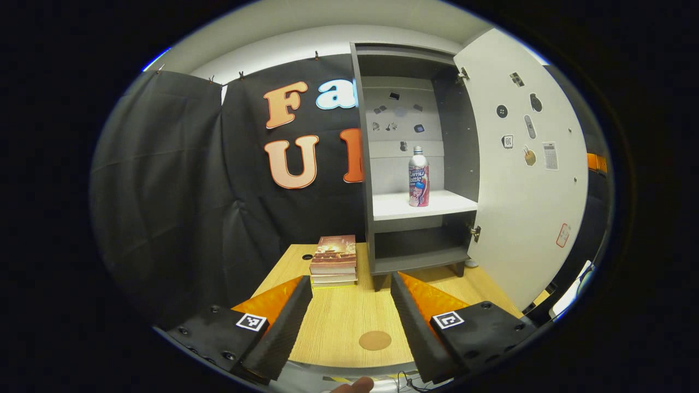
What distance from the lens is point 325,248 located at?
0.715m

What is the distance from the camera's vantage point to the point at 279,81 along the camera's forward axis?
79.9 cm

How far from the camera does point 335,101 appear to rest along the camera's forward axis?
820 mm

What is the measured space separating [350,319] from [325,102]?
3.669 feet

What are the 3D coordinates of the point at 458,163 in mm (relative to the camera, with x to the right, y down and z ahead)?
(423, -157, 564)

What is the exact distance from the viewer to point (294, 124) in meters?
0.858

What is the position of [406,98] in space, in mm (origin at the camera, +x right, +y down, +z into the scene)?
(254, -506, 620)

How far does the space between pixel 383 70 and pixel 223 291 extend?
4.933ft

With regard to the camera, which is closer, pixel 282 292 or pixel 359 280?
pixel 282 292

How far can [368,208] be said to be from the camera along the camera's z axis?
0.447 metres

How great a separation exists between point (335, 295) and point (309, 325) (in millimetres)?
172

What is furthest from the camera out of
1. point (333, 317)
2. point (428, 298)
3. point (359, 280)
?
point (359, 280)

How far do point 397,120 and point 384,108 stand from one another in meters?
0.082

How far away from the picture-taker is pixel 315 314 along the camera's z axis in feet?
1.477

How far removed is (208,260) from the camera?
65.5 cm

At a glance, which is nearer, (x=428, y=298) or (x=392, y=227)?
(x=428, y=298)

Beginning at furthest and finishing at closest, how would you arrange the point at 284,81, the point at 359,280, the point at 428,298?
the point at 284,81 → the point at 359,280 → the point at 428,298

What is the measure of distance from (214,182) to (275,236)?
0.544 m

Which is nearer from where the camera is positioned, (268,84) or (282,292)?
(282,292)

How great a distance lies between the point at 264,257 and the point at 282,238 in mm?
223

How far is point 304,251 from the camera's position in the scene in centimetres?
91.2

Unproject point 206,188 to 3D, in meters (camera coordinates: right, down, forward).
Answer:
(-0.768, -0.067, 0.716)

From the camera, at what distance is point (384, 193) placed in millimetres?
740
